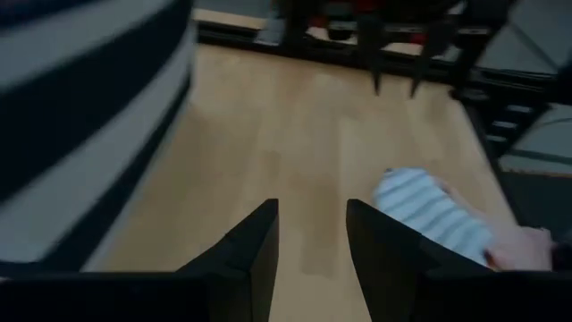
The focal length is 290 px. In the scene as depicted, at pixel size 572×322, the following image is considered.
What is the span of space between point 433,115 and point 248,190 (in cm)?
38.3

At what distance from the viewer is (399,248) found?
0.069 m

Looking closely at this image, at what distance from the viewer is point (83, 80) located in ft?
0.609

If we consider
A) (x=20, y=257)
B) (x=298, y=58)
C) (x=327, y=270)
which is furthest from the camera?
(x=298, y=58)

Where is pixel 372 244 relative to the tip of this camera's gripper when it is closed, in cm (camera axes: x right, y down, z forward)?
(1.4, 0.4, -2.7)

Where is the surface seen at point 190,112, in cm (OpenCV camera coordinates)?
(-16.0, -8.4, 47.4)

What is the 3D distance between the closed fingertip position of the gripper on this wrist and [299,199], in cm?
27.2

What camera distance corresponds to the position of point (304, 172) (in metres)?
0.412

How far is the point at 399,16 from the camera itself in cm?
31.3

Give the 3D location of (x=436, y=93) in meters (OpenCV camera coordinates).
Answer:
(0.308, -0.145, 0.597)

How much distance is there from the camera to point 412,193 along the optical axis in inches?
14.82

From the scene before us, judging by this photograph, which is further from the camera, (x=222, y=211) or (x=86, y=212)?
(x=222, y=211)

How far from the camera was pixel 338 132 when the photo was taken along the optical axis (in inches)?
18.83

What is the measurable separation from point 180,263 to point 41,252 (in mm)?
124

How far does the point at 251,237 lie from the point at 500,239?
0.418 m

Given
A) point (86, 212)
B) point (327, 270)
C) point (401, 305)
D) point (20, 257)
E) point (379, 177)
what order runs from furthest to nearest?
point (379, 177) → point (327, 270) → point (86, 212) → point (20, 257) → point (401, 305)

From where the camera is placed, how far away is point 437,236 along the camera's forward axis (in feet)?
1.101

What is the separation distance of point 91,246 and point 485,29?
443 mm

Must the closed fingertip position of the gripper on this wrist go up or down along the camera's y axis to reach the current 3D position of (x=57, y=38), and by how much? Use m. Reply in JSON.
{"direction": "up", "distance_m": 0.087}

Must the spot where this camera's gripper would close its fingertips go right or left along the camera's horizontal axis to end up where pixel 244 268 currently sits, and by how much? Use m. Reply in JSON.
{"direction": "left", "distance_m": 0.019}

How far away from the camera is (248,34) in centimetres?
64.7

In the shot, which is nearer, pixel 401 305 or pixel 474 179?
pixel 401 305

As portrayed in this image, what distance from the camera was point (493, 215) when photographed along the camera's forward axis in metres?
0.396

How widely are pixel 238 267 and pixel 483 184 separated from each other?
485mm

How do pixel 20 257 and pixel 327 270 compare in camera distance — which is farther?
pixel 327 270

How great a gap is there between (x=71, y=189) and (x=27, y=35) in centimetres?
11.5

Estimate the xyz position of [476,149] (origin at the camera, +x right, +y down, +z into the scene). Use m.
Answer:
(0.321, -0.023, 0.489)
